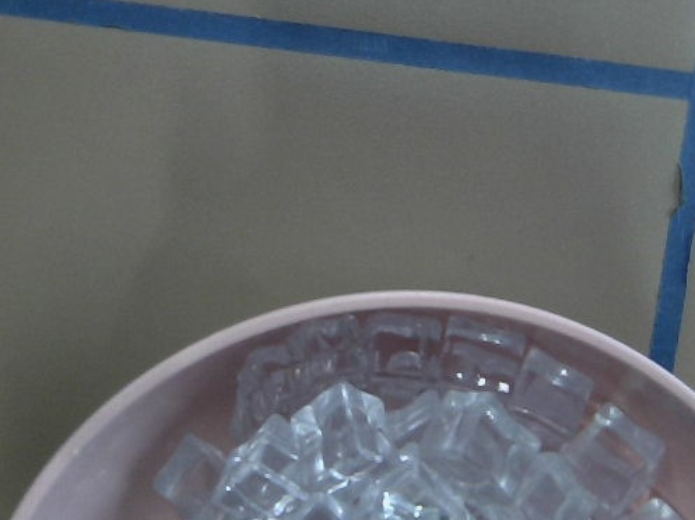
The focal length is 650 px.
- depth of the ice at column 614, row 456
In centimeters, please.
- In camera coordinates, the ice at column 614, row 456 has a depth of 18.4 cm.
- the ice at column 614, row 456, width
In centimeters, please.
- The width across the ice at column 614, row 456 works out to 2.6 cm.
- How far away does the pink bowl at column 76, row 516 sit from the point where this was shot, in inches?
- From the viewpoint of this photo, the pink bowl at column 76, row 516 is 6.7 in away.
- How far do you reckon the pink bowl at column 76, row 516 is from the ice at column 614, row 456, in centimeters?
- The distance of the pink bowl at column 76, row 516 from the ice at column 614, row 456 is about 14.8 cm.
